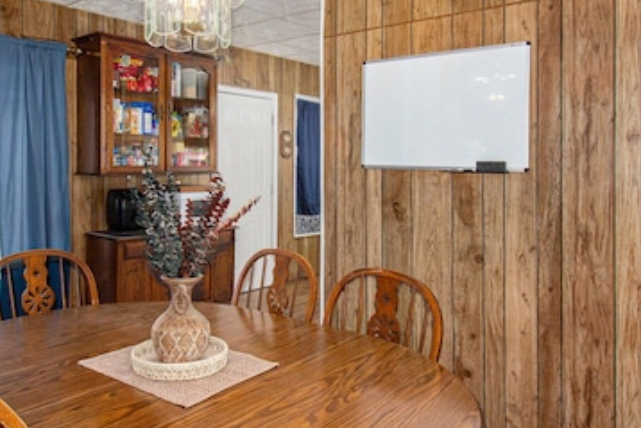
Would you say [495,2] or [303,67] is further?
[303,67]

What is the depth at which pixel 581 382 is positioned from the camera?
2573 mm

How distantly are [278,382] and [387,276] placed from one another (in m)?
0.68

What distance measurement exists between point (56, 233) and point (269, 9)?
2223 mm

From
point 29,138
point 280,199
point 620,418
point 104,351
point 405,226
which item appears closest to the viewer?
point 104,351

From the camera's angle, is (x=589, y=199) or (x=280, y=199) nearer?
(x=589, y=199)

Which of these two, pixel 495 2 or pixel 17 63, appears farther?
pixel 17 63

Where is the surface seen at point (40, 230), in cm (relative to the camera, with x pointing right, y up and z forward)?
(-192, -11, 376)

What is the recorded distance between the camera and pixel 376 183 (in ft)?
10.5

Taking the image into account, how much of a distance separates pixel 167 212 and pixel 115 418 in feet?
1.70

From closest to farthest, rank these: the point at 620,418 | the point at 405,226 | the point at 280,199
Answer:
the point at 620,418 → the point at 405,226 → the point at 280,199

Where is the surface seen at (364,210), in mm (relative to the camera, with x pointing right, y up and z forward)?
(246, 25, 3252)

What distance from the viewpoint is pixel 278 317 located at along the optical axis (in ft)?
7.21

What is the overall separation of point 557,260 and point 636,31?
1027mm

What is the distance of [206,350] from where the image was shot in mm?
1651

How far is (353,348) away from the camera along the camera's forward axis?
1821mm

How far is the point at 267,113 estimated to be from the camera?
228 inches

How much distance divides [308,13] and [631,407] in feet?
10.6

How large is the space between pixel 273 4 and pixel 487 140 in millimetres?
2011

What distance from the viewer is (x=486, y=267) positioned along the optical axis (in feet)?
9.22

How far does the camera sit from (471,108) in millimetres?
2833

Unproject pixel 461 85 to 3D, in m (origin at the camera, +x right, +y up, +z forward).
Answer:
(0.71, 0.66, 2.87)

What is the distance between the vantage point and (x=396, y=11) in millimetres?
3057
